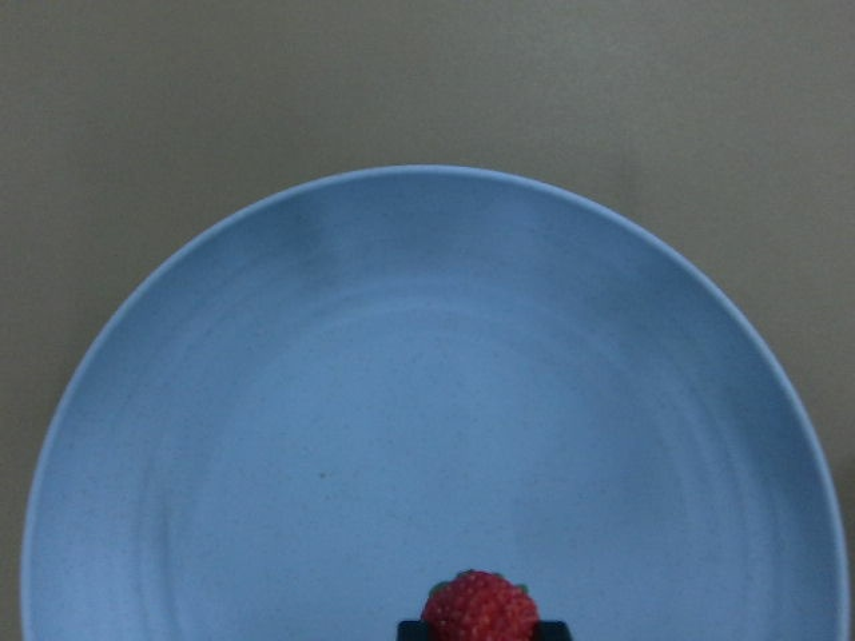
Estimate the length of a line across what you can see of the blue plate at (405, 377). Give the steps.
Physical size ≈ 20.9 cm
Edge pixels: (60, 403), (799, 403)
Size in the image = 799 - 60 = 739 px
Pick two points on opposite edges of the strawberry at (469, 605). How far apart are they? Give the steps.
Physical size ≈ 2.7 cm
Edge pixels: (425, 605), (535, 605)
Size in the image = 535 - 425 = 110 px
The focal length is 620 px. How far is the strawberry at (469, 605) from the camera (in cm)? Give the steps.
Distance from the camera = focal length * physical size / size in the image = 620 * 2.7 / 110 = 15.2 cm
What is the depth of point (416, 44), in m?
0.216
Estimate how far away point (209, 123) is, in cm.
21.8
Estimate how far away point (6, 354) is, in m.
0.212
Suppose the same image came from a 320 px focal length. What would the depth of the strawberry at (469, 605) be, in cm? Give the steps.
Distance from the camera = focal length * physical size / size in the image = 320 * 2.7 / 110 = 7.9 cm
